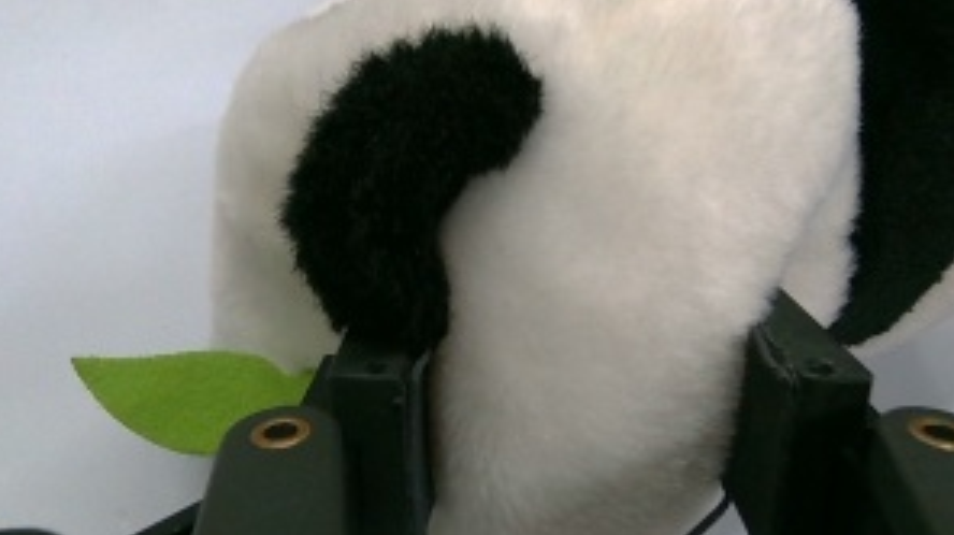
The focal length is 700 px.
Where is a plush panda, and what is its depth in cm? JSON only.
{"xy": [633, 117], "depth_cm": 8.0}
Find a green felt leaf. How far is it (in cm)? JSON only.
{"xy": [182, 394], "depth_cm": 12.3}
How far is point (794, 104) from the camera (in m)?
0.095
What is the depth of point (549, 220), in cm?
8.3
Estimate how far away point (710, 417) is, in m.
0.087
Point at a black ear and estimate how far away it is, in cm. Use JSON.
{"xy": [427, 117], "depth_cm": 8.2}
